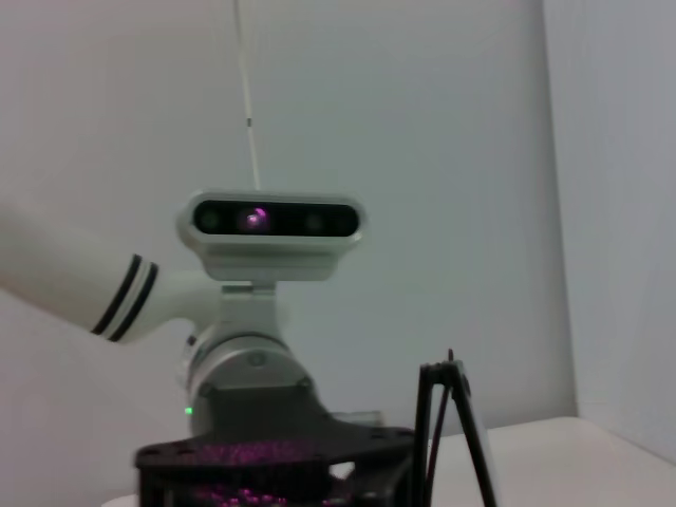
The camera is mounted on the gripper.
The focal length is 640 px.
- depth to the spot at (132,85): 71.4 cm
- depth to the spot at (67,413): 73.0 cm
- depth to the spot at (169,219): 74.1 cm
- depth to the spot at (80,192): 71.3 cm
